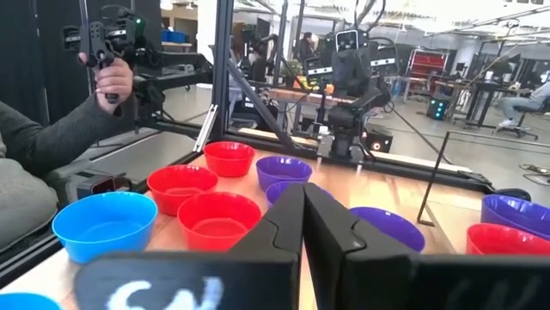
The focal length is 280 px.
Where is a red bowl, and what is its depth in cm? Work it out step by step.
Position in the image: (234, 163)
Opposite edges: (205, 159), (253, 159)
Span in pixels = 253 − 205 = 48 px
True span ≈ 12.1 cm
Distance from the camera = focal length × true span ÷ span in pixels = 280 × 12.1 ÷ 48 = 70.6 cm
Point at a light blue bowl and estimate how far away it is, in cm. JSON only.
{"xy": [101, 225], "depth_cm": 45.9}
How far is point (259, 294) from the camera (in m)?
0.037
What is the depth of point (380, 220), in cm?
53.3
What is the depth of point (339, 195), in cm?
70.2
